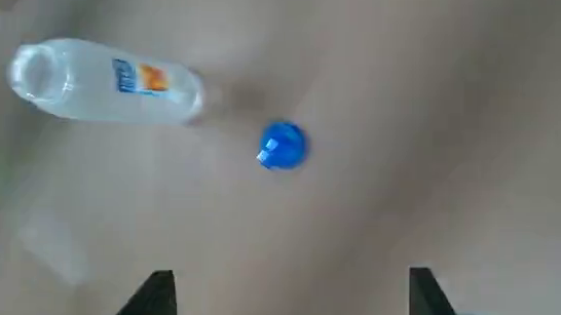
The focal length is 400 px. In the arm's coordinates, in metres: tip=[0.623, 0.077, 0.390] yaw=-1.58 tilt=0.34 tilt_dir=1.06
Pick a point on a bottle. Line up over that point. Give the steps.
Bottle: pixel (107, 82)
Spot straight below the gripper: (399, 184)
Gap right in the image ≈ -0.299 m
Gap up in the image ≈ 0.122 m
Image right, in the arm's axes = (cos(yaw), sin(yaw)) = (cos(-1.58), sin(-1.58)) = (-0.009, -1.000)
Image up, in the arm's axes = (-sin(yaw), cos(yaw)) = (1.000, -0.009)
Move = gap right · image right + gap up · image up = -0.299 · (-0.009, -1.000) + 0.122 · (1.000, -0.009) = (0.125, 0.298) m
Target = tip + move = (0.623, 0.077) + (0.125, 0.298) = (0.748, 0.375) m
Length of the move = √(0.125² + 0.298²) = 0.323 m
Already lined up (within 0.02 m)? 0.323 ≥ 0.02, so no
